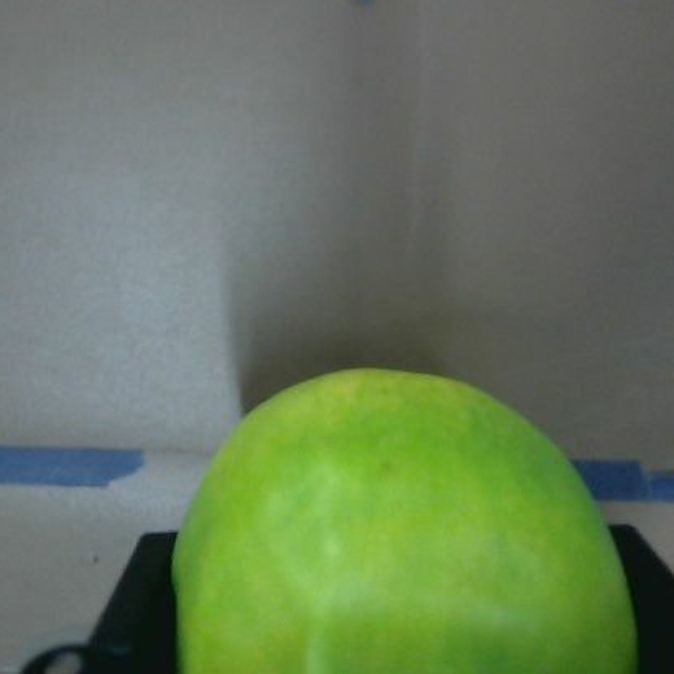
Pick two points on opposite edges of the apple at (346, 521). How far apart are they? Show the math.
Real size: about 7.6 cm
Endpoints: (184, 521), (604, 521)
Size in pixels = 604 - 184 = 420 px
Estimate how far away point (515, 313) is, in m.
0.157
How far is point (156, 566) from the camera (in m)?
0.134
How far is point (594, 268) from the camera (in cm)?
15.4
